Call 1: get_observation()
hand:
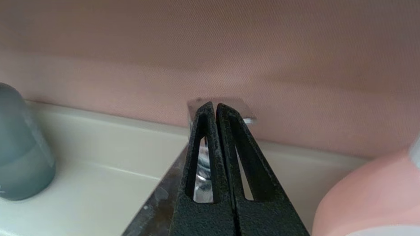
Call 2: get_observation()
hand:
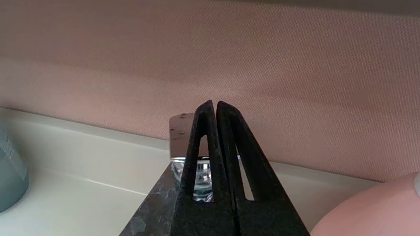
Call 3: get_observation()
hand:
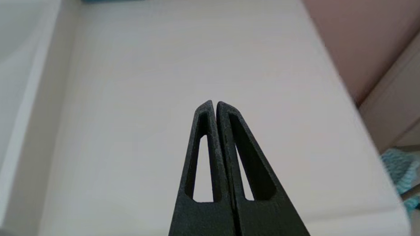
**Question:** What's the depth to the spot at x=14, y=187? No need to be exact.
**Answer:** 26 cm

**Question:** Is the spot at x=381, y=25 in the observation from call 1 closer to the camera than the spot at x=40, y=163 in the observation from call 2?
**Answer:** yes

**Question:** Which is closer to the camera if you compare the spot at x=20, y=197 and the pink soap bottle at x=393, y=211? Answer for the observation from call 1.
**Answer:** the pink soap bottle at x=393, y=211

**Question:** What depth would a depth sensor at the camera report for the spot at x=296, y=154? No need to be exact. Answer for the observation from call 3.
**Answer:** 34 cm

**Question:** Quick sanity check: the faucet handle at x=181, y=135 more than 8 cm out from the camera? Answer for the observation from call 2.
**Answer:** yes

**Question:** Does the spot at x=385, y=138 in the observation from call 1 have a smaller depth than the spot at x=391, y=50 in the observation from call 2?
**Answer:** no

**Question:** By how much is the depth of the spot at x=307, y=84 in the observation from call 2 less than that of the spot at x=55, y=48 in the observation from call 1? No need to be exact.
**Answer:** 8 cm

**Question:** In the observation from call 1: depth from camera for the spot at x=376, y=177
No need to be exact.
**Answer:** 19 cm

